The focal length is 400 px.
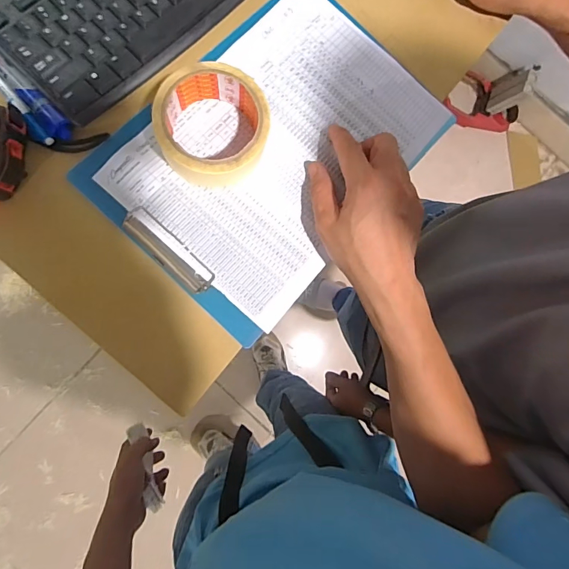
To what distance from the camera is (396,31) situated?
0.402m

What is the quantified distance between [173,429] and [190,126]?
4.218 ft

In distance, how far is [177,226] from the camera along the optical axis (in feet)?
1.178

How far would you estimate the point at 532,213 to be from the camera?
405 millimetres

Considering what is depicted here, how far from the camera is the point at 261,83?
1.226ft

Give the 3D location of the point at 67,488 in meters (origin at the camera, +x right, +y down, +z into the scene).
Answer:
(-0.715, 0.652, 1.390)

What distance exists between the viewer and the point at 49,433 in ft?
4.545

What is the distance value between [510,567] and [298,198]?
11.89 inches

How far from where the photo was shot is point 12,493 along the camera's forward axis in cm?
137.7

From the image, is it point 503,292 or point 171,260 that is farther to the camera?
point 503,292

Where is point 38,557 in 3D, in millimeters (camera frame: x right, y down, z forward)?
(-781, 850, 1369)

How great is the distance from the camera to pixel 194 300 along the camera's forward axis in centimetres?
35.8

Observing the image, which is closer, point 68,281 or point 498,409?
point 68,281

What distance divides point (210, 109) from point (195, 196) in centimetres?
8.8

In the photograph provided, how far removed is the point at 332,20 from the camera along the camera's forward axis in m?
0.387

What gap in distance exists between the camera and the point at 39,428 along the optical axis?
138.6cm

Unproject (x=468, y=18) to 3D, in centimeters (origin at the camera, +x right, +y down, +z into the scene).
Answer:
(20.3, -29.5, 41.2)

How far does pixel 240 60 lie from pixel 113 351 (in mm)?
298

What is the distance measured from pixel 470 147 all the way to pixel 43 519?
202.1cm

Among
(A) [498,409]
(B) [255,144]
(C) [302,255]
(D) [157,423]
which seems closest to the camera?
(B) [255,144]

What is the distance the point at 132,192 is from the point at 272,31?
21.5 cm

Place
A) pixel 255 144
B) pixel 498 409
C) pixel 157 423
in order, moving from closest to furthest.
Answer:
pixel 255 144 → pixel 498 409 → pixel 157 423

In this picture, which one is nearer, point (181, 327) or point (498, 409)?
point (181, 327)
